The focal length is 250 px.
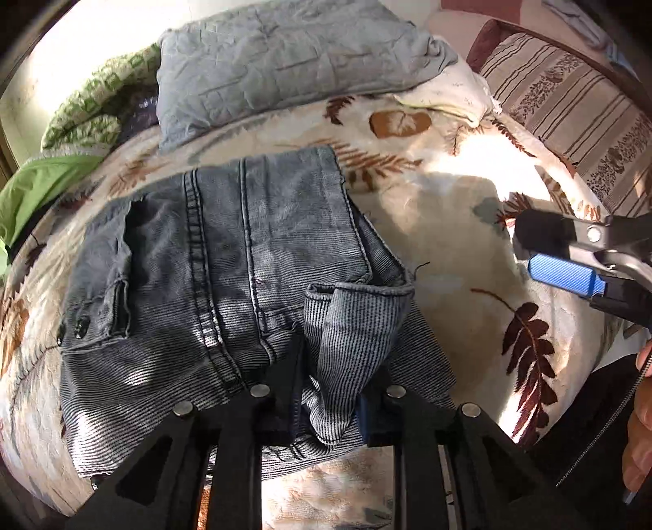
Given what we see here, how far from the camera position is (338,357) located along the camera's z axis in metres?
0.084

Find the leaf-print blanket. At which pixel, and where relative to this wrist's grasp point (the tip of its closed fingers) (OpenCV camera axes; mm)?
(448, 228), offset (105, -79, 60)

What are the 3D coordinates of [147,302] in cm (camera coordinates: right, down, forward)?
(-9.6, 1.2, 11.0)

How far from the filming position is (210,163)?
0.293 meters

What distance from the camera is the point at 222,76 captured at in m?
0.301

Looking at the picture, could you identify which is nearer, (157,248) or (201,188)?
(157,248)

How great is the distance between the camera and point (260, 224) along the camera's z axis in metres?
0.141

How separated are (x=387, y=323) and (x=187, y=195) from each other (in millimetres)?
146

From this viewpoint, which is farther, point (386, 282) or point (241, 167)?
point (241, 167)

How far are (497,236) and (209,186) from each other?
235mm

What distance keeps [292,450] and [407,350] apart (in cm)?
7.2

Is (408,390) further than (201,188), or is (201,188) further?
(201,188)

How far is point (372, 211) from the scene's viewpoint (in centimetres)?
20.7

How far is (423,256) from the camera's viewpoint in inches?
6.93

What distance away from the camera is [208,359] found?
10.4 centimetres

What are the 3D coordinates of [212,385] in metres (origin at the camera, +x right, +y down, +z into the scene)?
(-0.051, 0.047, 0.098)

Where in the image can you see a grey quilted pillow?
(285, 57)

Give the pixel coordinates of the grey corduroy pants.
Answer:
(212, 261)

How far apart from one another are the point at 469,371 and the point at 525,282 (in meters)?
0.097

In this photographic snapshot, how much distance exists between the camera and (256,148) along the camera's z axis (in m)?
0.304

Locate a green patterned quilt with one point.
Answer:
(94,106)
